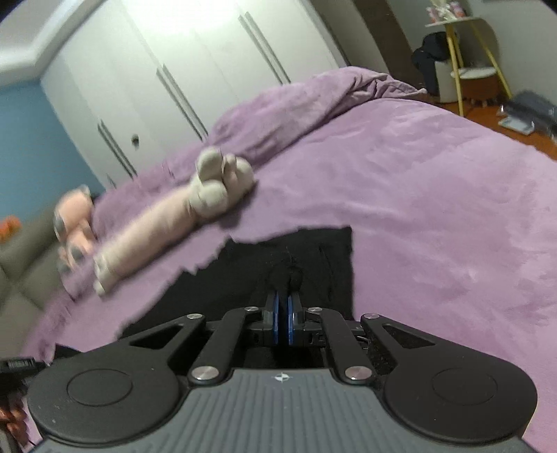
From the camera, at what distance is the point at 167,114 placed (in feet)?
6.04

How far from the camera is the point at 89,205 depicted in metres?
1.07

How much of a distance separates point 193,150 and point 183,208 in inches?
22.87

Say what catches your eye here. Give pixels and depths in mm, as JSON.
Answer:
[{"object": "yellow-legged side table", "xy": [451, 46], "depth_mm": 1070}, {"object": "plush toy", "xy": [164, 230], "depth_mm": 637}]

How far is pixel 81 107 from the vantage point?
1.67 metres

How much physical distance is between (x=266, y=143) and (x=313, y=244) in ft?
1.85

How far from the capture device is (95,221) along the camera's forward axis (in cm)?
106.9

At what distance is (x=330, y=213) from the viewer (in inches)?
14.76

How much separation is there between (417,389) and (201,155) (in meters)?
0.57

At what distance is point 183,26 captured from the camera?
144.1 centimetres

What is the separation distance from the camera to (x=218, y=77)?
172.0 cm

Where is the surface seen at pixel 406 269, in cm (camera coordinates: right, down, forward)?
(12.3, 3.2, 23.4)

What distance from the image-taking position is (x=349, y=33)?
268.8cm

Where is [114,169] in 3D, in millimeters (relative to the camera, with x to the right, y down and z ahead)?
(-1602, -642, 2056)

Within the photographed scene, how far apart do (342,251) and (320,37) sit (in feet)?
6.57

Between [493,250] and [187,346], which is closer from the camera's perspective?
[187,346]

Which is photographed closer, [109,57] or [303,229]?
[303,229]

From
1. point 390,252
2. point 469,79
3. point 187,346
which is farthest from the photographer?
point 469,79
